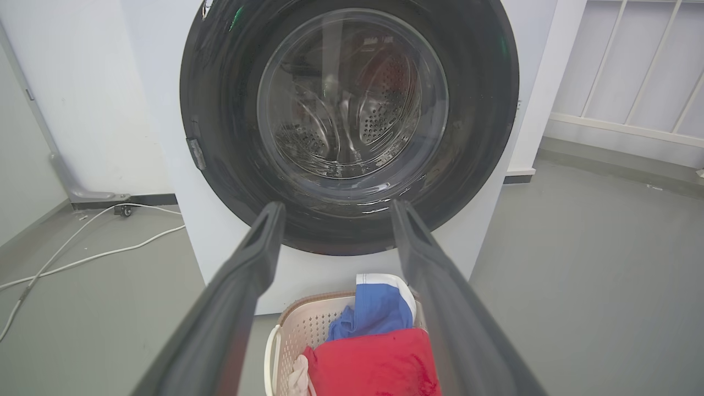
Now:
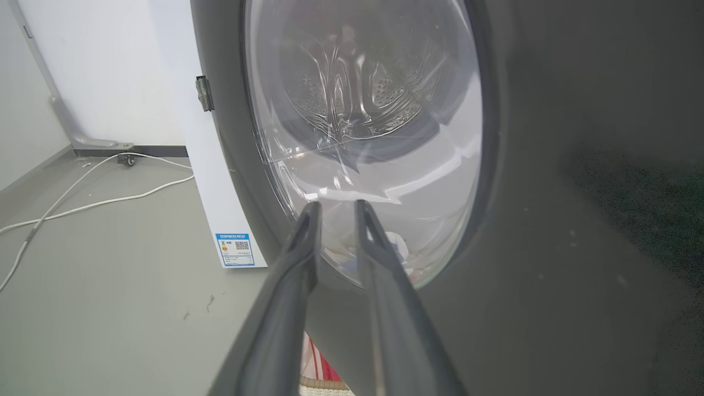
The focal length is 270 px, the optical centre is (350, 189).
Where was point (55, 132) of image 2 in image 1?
[54, 187]
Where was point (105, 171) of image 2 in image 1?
[102, 222]
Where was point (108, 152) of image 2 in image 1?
[105, 204]
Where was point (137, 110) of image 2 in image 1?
[134, 162]
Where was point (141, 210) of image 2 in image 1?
[136, 261]
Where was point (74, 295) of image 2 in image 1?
[67, 354]
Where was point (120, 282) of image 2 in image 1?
[113, 339]
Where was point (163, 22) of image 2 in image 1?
[151, 87]
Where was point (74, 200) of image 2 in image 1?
[70, 254]
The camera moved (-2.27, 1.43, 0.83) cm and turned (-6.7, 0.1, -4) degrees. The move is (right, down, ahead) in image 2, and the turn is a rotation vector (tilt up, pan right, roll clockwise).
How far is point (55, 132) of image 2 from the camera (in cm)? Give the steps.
Same point in image 1: (54, 187)
Lens distortion: too large to triangulate
Depth by eye ≈ 90.7 cm
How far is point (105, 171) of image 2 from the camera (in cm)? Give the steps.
Same point in image 1: (102, 222)
Lens distortion: too large to triangulate
Depth by eye ≈ 98.2 cm
